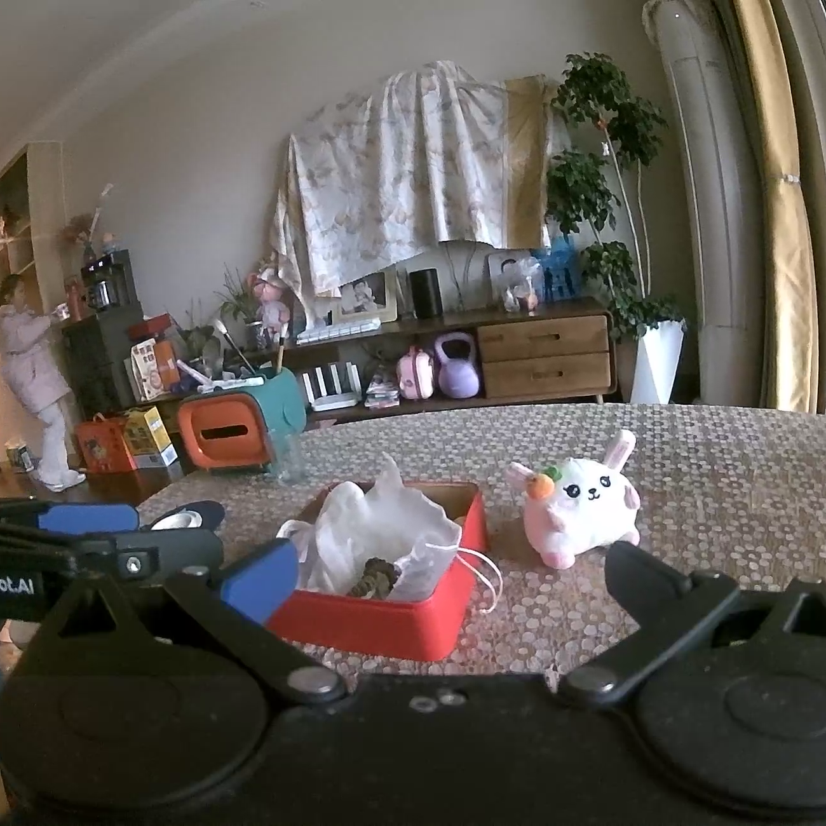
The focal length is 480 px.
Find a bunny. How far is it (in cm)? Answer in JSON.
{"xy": [582, 506], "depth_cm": 40.8}
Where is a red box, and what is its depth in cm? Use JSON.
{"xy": [349, 623], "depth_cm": 35.1}
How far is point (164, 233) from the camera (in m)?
2.142
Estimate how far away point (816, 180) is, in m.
1.098
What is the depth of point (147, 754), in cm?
3.5
